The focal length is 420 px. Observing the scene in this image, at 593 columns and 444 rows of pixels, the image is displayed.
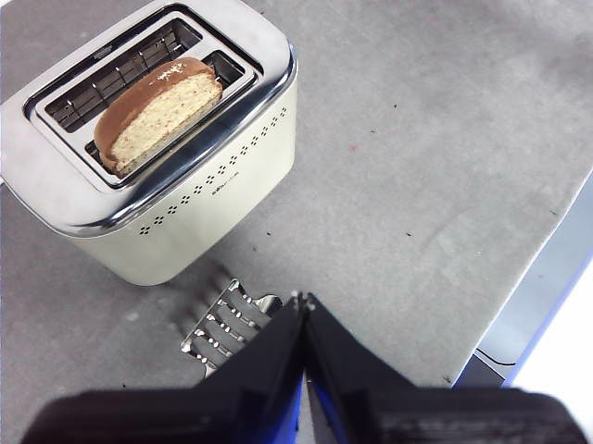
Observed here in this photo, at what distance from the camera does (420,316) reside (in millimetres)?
466

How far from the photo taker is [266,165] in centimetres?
42.9

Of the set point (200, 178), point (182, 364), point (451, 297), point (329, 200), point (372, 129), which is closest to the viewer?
point (200, 178)

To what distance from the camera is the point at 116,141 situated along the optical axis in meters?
0.299

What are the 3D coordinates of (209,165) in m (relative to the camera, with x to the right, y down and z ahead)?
(-0.076, -0.047, 0.342)

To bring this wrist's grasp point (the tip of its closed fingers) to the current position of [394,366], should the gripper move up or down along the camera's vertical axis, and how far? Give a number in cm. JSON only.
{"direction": "down", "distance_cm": 12.6}

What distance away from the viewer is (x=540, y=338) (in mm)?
463

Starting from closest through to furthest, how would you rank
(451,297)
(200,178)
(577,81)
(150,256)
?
(200,178), (150,256), (451,297), (577,81)

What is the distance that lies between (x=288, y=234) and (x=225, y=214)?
94 millimetres

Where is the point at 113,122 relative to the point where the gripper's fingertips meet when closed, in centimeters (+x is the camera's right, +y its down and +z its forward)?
(-13.1, -9.6, 16.0)

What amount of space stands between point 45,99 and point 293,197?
0.885ft

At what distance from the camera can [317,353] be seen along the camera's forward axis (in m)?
0.095

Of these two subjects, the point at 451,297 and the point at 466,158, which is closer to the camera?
the point at 451,297

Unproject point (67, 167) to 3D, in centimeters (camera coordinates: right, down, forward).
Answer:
(-17.8, -4.1, 32.0)

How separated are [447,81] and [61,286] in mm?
553

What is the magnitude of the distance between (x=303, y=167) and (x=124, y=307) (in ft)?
0.861

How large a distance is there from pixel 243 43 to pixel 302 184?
193mm

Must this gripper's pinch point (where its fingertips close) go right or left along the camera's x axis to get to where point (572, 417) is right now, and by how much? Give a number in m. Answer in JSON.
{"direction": "right", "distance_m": 0.034}

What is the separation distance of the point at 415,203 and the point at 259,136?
23.3 centimetres

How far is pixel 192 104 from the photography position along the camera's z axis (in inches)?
12.68

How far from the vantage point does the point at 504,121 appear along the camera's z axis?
0.568 meters

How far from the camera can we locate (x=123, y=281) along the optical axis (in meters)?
0.469

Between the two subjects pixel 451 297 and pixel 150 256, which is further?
pixel 451 297

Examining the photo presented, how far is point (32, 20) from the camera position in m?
0.607

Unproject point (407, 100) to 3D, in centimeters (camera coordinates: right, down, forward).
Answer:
(14.2, -16.8, 57.7)

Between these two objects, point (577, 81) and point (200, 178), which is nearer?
point (200, 178)

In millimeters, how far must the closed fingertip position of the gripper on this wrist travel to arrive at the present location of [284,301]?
340
